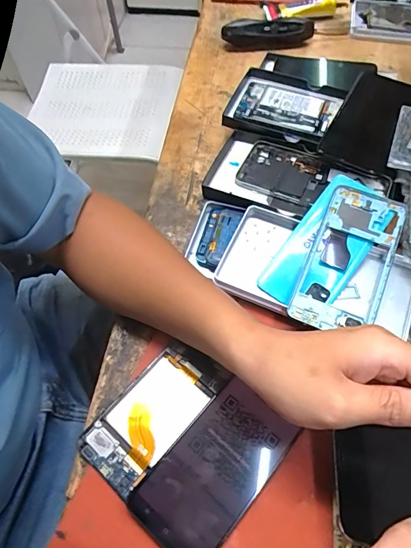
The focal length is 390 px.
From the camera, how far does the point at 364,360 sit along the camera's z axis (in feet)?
0.76

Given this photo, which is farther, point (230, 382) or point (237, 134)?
point (237, 134)

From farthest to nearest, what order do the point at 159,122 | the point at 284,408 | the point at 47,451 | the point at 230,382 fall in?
the point at 159,122
the point at 47,451
the point at 230,382
the point at 284,408

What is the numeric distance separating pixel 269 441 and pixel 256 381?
0.09 metres

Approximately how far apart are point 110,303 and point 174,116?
30.6cm

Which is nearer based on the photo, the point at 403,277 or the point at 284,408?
the point at 284,408

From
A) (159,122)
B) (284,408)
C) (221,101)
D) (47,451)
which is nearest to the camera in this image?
(284,408)

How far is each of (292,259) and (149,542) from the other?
0.27 metres

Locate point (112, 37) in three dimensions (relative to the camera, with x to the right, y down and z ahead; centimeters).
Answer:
(-38.6, -98.3, 161.8)

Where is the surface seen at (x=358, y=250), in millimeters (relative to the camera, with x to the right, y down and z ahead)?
(150, -23, 385)

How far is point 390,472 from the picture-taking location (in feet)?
0.83

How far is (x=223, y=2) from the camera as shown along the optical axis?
0.67 metres

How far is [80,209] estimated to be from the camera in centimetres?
36.3

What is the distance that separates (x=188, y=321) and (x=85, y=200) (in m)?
0.16

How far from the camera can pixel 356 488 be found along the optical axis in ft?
0.87

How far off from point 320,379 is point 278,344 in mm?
35

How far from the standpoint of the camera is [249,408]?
326 millimetres

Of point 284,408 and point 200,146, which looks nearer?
point 284,408

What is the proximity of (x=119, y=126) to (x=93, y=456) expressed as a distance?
79.9 centimetres

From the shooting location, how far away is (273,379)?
247 mm

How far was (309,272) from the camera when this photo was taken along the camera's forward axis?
1.239 ft

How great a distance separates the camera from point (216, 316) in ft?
0.95

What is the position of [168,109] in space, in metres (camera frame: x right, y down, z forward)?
(-0.089, -0.394, 0.932)
